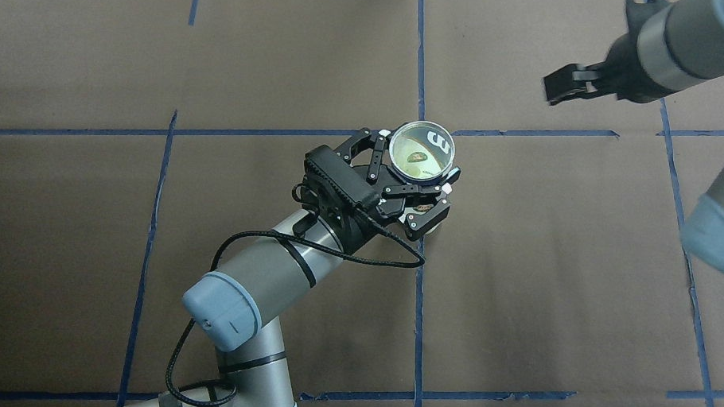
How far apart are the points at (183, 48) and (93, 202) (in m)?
0.292
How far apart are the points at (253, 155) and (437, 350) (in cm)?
41.8
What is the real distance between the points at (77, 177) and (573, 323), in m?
0.781
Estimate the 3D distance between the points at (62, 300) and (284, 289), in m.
0.454
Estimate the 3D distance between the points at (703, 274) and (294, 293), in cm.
59.6
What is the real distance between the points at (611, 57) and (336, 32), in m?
0.552
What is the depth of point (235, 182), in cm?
86.2
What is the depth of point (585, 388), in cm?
76.2
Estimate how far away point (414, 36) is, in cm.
96.6
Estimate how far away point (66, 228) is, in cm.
82.9
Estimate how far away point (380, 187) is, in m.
0.636
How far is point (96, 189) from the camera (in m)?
0.857
